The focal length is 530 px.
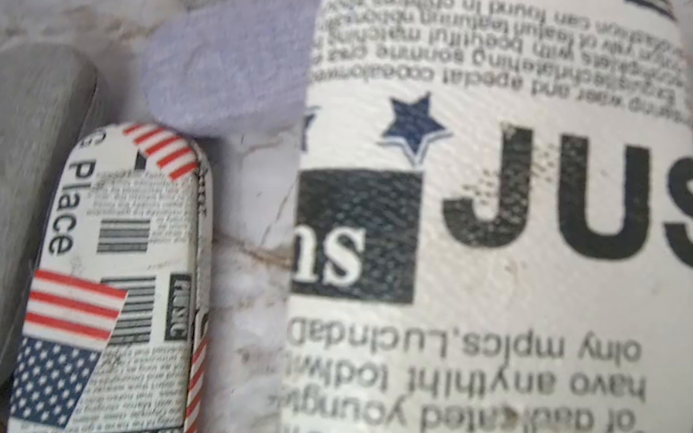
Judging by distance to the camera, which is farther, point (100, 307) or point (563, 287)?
point (100, 307)

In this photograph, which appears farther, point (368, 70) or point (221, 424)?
point (221, 424)

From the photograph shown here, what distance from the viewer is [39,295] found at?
0.260 m

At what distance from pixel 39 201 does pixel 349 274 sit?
0.254 metres

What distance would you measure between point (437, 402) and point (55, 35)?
36.3cm

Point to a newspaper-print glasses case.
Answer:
[489,125]

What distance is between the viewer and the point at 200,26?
0.290 metres

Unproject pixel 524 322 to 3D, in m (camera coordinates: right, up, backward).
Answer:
(0.021, -0.012, -0.061)

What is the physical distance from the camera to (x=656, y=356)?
0.061 meters

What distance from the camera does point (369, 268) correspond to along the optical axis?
6.6 centimetres

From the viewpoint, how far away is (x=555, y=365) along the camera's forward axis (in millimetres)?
60

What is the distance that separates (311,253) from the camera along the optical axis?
0.231ft

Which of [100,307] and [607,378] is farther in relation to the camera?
[100,307]

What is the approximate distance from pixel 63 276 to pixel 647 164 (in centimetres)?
24.6

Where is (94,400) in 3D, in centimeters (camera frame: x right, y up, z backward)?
(-9.0, -6.5, -24.4)

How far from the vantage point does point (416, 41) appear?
0.070 metres

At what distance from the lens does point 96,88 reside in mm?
313
